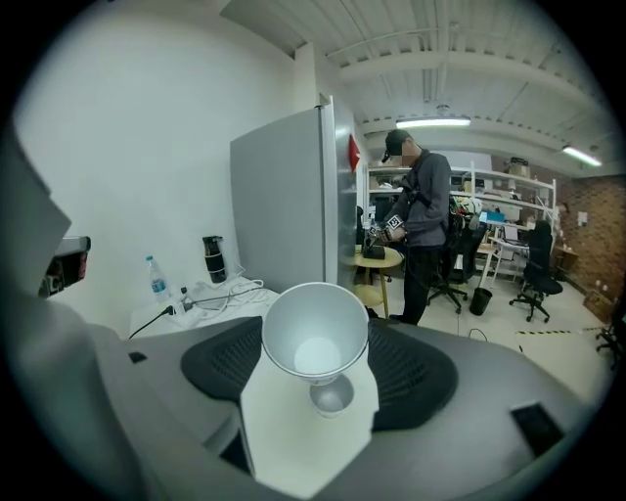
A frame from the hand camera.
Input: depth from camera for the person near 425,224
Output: 0.749 metres
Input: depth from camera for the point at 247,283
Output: 0.703 metres
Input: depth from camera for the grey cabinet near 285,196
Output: 0.563 metres
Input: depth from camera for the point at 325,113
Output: 0.407 metres
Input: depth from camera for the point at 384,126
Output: 2.338 metres
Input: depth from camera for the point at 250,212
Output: 0.661 metres
